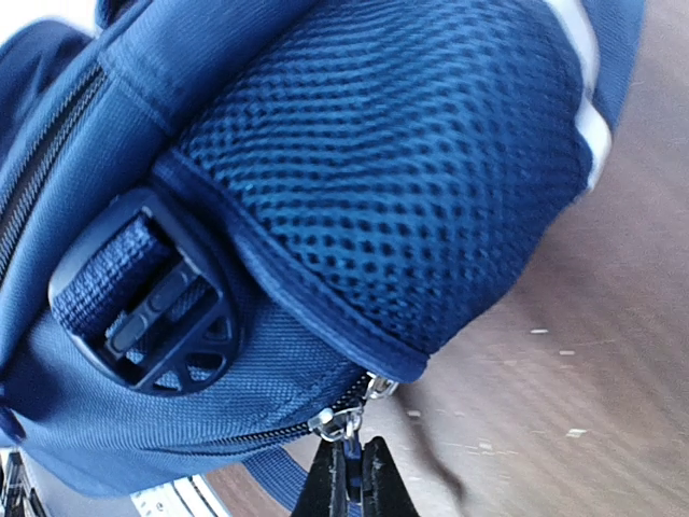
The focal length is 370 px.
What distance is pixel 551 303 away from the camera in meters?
0.188

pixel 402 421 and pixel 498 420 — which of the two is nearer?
pixel 498 420

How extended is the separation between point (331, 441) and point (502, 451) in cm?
15.1

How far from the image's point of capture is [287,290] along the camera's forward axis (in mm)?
70

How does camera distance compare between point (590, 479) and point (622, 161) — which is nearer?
point (590, 479)

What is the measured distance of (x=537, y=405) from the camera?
17.9cm

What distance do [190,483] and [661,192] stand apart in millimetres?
432

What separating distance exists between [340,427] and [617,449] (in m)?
0.188

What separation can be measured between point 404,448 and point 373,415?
1.17 inches

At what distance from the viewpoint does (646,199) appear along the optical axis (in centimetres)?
17.2

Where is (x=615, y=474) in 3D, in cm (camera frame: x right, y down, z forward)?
(15.8, 13.0, 15.0)

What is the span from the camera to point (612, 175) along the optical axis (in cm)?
18.3

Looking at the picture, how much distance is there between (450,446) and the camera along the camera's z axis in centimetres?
19.4

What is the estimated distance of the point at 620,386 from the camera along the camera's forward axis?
16.1cm

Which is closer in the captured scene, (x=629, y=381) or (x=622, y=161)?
(x=629, y=381)

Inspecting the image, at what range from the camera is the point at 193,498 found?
10.33 inches

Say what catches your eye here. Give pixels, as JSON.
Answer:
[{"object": "mesh side pocket", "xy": [398, 162]}, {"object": "black buckle", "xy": [145, 307]}]

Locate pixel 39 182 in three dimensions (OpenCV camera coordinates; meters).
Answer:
(-0.072, -0.017, 0.062)
